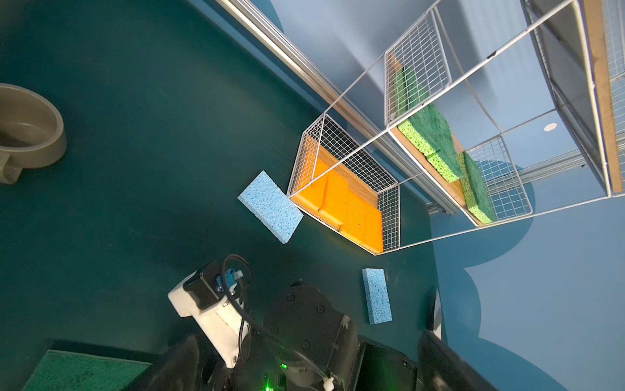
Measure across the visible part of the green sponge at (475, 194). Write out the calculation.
Real span ~ 13.2 cm
Edge pixels: (461, 152), (486, 223)
Span in the image = sqrt((486 - 461)**2 + (223 - 152)**2) = 75 px
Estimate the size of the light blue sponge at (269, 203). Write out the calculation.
Real span ~ 11.4 cm
Edge pixels: (250, 184), (295, 229)
Span in the image = sqrt((295 - 250)**2 + (229 - 184)**2) = 64 px
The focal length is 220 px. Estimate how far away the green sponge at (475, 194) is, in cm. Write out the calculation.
Distance = focal length * real span / span in the image = 220 * 13.2 / 75 = 38.7 cm
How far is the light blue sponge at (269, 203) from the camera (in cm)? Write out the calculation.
Distance = focal length * real span / span in the image = 220 * 11.4 / 64 = 39.2 cm
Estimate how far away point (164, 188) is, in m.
0.311
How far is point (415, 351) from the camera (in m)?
0.587
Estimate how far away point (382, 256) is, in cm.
60.6
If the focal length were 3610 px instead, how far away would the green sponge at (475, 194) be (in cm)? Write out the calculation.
Distance = focal length * real span / span in the image = 3610 * 13.2 / 75 = 635.4 cm
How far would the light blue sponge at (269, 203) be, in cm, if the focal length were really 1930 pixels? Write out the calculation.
Distance = focal length * real span / span in the image = 1930 * 11.4 / 64 = 343.8 cm
